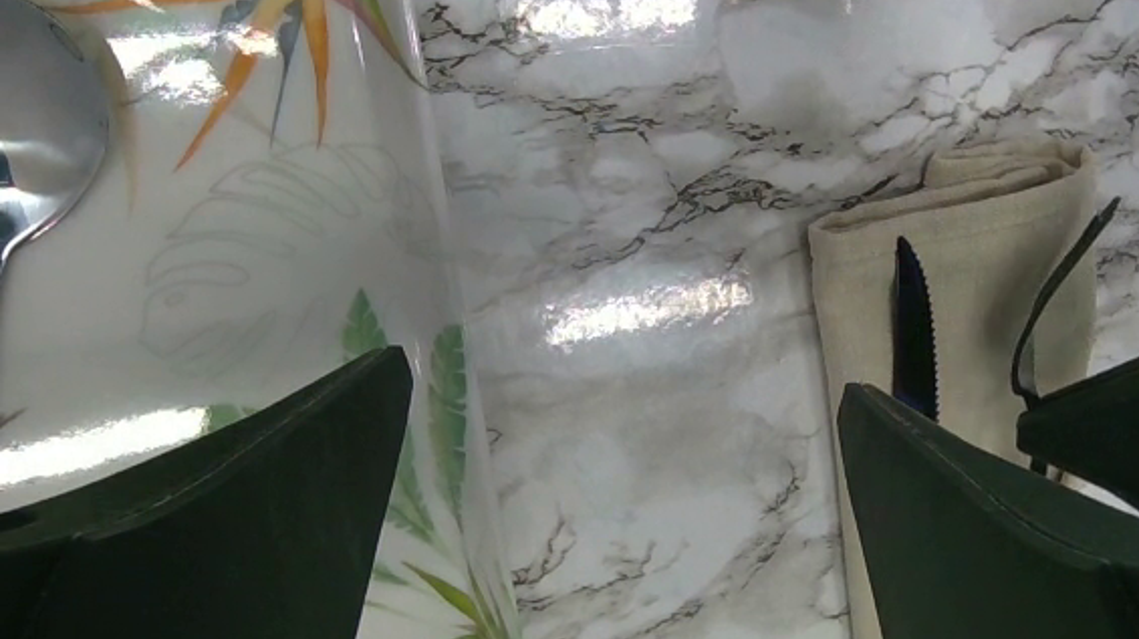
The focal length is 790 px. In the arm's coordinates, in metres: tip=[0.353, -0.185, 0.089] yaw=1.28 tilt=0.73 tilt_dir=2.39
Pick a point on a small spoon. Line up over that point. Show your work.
Small spoon: pixel (55, 103)
Spot straight below the gripper: (530, 318)
Error right in the image ≈ -0.094 m
Error up in the image ≈ 0.056 m
Image right, in the arm's axes = (cos(yaw), sin(yaw)) = (cos(1.28), sin(1.28)) = (0.287, 0.958)
Image up, in the arm's axes = (-sin(yaw), cos(yaw)) = (-0.958, 0.287)
Move = error right · image right + error up · image up = -0.094 · (0.287, 0.958) + 0.056 · (-0.958, 0.287) = (-0.081, -0.074) m
Target = tip + move = (0.353, -0.185) + (-0.081, -0.074) = (0.272, -0.259) m
Distance to move = √((-0.081)² + (-0.074)²) = 0.110 m
Lined up to begin with (within 0.02 m)? 0.110 ≥ 0.02, so no
